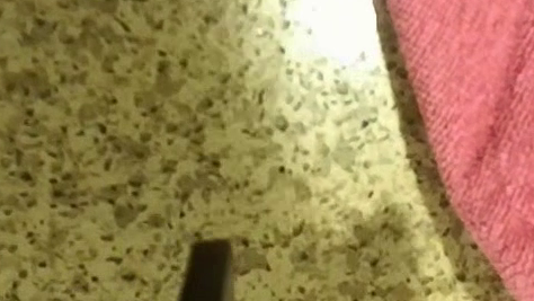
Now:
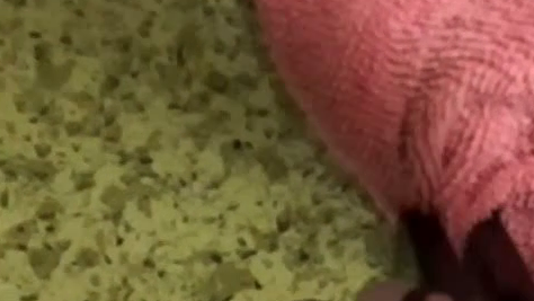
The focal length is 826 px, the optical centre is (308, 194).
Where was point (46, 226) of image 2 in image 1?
[133, 190]
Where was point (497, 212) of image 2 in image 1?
moved
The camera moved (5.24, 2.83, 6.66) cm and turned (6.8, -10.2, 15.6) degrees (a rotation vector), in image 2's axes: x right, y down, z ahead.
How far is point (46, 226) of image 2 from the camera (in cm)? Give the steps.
Same point in image 1: (133, 190)
Lens distortion: small
Without the rotation = (133, 190) rotated by (-6.8, 10.2, -15.6) degrees = (299, 314)
Shift in x = 299 - 46 = 253 px
Pixels from centre = 299 - 308 = -9 px
Depth = (focal length · move right - pixels from centre · move ahead) / shift = (826 · 5.24 - (-9) · 6.66) / 253 = (4328.24 - (-59.94)) / 253 = 4388.18 / 253 = 17.3 cm
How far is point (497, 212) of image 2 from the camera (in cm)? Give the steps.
Same point in image 1: it moved, so can't triangulate
Estimated depth ≈ 16.2 cm
